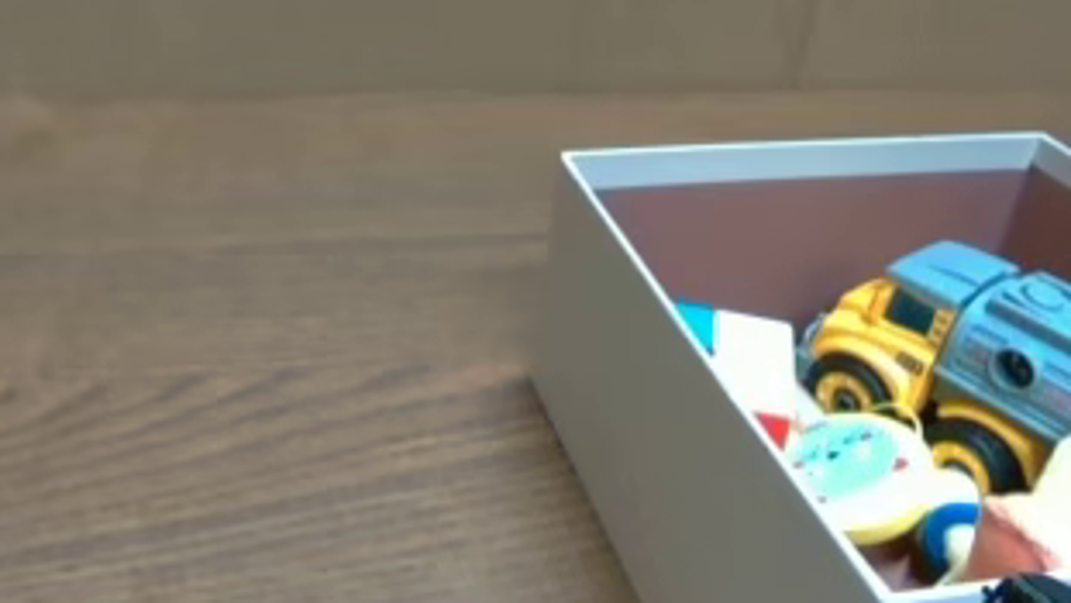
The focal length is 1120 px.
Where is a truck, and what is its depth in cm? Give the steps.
Position in the image: (969, 339)
Opposite edges: (934, 454), (1026, 273)
Size in the image = sqrt((1026 - 934)**2 + (454 - 273)**2) = 203 px
Physical size ~ 6.4 cm
Distance from the camera = focal length * physical size / size in the image = 1120 * 6.4 / 203 = 35.3 cm
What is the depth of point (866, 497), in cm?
33.7
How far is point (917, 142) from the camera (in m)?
0.394
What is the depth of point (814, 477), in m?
0.348
